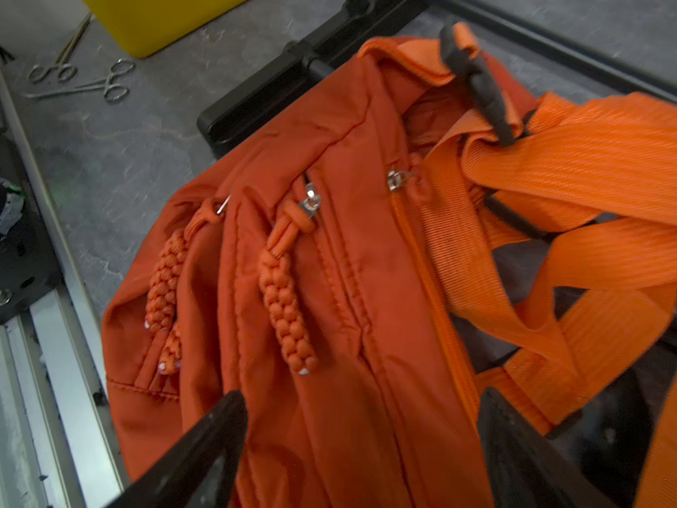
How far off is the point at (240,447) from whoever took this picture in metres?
0.100m
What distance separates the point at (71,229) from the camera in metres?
0.276m
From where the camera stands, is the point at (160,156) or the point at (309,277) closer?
the point at (309,277)
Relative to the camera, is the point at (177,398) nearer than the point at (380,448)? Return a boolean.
false
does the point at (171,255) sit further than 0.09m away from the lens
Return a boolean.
true
